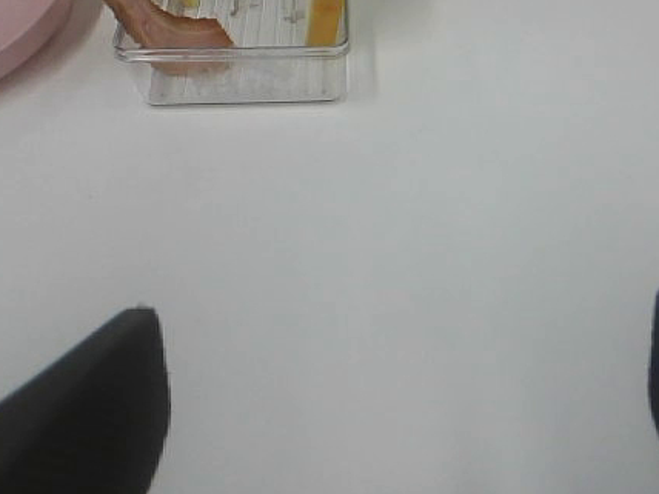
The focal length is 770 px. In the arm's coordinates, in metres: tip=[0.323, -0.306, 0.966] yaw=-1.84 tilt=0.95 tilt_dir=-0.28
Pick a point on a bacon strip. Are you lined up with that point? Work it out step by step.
Bacon strip: pixel (156, 28)
Spot straight below the gripper: below the image
Offset right in the image: about -0.128 m
Offset up in the image: about 0.268 m
Image right, in the arm's axes = (cos(yaw), sin(yaw)) = (cos(-1.84), sin(-1.84)) = (-0.266, -0.964)
Image up, in the arm's axes = (-sin(yaw), cos(yaw)) = (0.964, -0.266)
Move = offset right * image right + offset up * image up = -0.128 * (-0.266, -0.964) + 0.268 * (0.964, -0.266) = (0.292, 0.052) m
Target = tip + move = (0.323, -0.306) + (0.292, 0.052) = (0.615, -0.254) m
Length of the move = sqrt(0.292^2 + 0.052^2) = 0.297 m
Lined up (within 0.02 m)? 0.297 >= 0.02, so no
